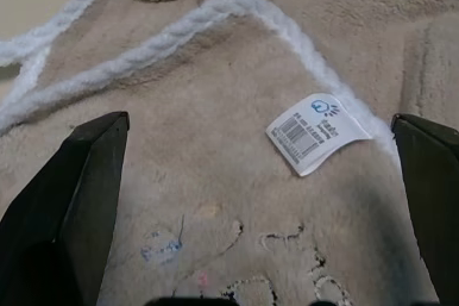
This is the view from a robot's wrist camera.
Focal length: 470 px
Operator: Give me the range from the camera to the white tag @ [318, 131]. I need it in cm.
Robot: 16.5
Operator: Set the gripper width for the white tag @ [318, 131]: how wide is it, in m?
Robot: 0.028
